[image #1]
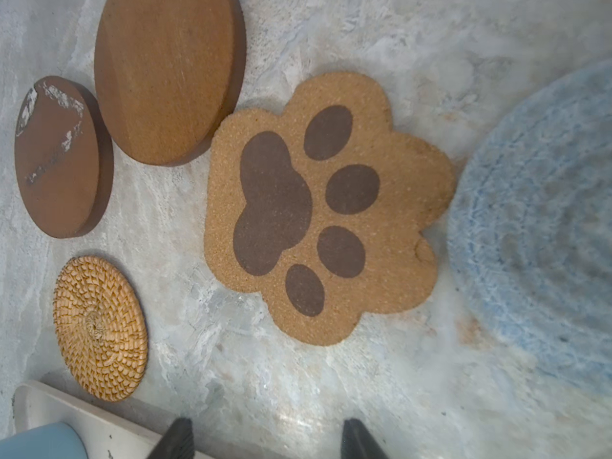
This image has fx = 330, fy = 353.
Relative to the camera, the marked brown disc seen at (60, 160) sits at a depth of nine inches.
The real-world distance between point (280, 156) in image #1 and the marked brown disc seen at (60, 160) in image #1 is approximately seven inches.
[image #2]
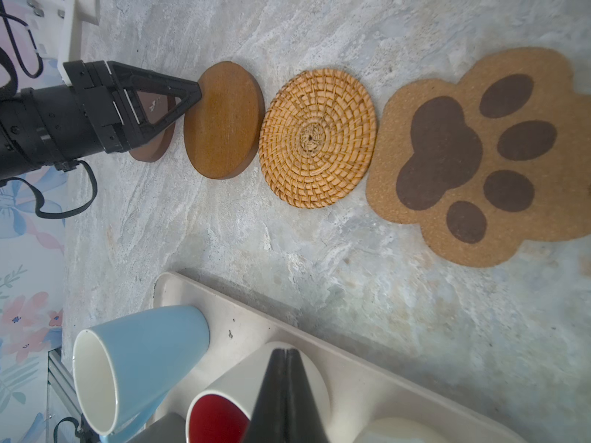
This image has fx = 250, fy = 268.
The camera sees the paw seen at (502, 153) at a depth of six inches.
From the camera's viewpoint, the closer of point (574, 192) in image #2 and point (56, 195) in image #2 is point (574, 192) in image #2.
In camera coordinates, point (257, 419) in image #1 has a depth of seven inches.
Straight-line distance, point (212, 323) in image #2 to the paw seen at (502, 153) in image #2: eleven inches.
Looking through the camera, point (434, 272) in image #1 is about six inches away.
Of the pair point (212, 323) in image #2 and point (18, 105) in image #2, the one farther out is point (212, 323) in image #2.
